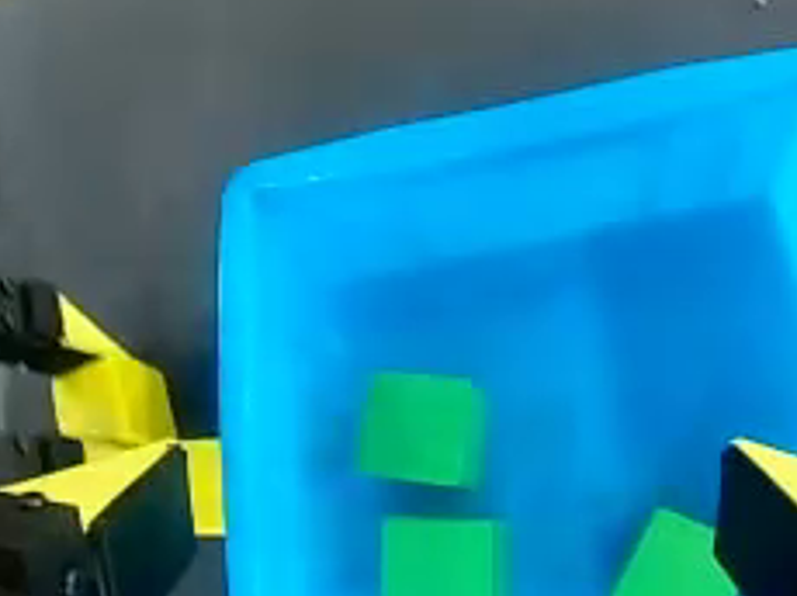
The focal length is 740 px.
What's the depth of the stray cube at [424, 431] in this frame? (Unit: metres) 0.190
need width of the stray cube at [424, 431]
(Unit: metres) 0.033
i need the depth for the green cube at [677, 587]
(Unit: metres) 0.158
